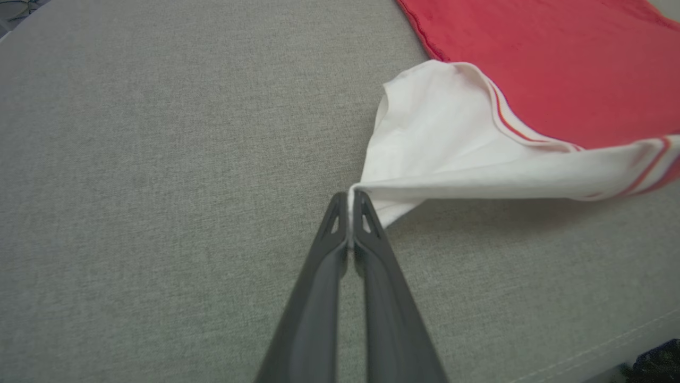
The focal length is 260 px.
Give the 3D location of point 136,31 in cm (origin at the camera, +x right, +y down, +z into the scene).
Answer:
(-18.1, -13.5, 22.4)

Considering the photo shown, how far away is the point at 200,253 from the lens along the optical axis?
13.5 centimetres

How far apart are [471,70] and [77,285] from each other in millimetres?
264

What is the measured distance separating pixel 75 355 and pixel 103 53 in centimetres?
22.5

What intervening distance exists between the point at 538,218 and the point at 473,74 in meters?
0.10

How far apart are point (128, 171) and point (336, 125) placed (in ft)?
0.42

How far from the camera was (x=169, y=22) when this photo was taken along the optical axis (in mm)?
229

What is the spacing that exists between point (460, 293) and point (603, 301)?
0.08 metres

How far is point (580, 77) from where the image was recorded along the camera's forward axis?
20.9 cm

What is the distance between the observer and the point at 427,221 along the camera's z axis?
151mm

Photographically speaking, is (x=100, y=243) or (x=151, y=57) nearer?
(x=100, y=243)

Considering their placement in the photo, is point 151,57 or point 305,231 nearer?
point 305,231

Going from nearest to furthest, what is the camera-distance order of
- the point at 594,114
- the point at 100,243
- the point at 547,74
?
1. the point at 100,243
2. the point at 594,114
3. the point at 547,74

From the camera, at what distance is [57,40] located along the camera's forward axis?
0.23 m

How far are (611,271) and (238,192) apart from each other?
22.4 cm

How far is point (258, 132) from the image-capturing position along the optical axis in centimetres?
16.8

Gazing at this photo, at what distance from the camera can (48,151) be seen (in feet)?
0.52

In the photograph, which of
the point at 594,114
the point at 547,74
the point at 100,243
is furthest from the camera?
the point at 547,74

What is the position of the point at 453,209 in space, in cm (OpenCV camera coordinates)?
(6.8, 1.6, 15.5)

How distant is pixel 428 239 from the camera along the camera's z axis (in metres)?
0.15

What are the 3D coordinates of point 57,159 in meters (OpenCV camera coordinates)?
(-0.178, -0.014, 0.155)

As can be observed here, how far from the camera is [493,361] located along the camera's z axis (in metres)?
0.12

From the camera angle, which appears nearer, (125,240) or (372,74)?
(125,240)
